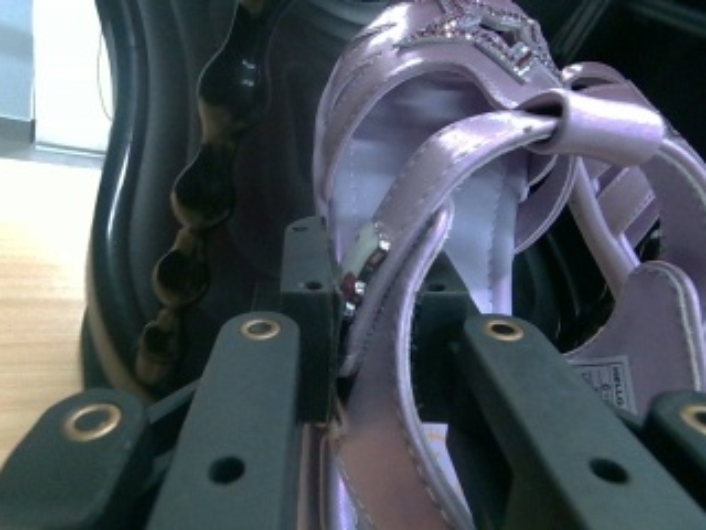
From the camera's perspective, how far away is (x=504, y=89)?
0.328ft

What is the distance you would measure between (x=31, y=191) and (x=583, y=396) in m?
0.41

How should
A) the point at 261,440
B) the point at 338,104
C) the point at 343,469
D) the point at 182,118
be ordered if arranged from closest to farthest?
the point at 261,440
the point at 343,469
the point at 338,104
the point at 182,118

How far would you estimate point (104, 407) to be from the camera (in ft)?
0.20

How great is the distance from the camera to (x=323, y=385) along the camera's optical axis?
0.08m

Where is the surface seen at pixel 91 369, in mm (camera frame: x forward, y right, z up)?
(249, -141, -57)

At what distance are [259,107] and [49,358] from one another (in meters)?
0.23

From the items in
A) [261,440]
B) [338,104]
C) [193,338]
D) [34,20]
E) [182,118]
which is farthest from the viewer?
[34,20]

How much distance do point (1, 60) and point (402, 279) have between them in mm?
1656

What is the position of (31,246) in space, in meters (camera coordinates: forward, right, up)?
(0.312, -0.219, 0.013)

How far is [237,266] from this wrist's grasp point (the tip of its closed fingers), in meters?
0.10

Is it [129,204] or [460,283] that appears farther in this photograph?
[129,204]

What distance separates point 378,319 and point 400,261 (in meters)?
0.01

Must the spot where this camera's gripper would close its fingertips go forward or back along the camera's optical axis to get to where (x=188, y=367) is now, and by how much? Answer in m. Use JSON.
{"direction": "forward", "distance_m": 0.051}

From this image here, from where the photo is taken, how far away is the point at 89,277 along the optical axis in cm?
16.2

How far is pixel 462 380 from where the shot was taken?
8.0 cm

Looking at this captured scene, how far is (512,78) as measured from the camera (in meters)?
0.10

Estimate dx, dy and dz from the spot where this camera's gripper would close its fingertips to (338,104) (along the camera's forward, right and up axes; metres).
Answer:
(0.003, -0.001, 0.032)

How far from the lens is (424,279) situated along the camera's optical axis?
8.5 centimetres

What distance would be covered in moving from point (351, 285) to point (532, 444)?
40 mm

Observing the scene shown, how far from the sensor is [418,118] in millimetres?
124

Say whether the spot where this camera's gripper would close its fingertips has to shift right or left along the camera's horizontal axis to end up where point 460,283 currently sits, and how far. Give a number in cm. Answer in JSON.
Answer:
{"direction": "right", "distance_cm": 2.0}

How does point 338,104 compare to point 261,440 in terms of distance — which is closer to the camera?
point 261,440

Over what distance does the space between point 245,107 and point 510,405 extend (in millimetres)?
83

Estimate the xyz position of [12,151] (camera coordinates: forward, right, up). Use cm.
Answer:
(137.9, -103.3, 34.5)

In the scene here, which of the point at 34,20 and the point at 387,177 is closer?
the point at 387,177

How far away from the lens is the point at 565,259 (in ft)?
1.02
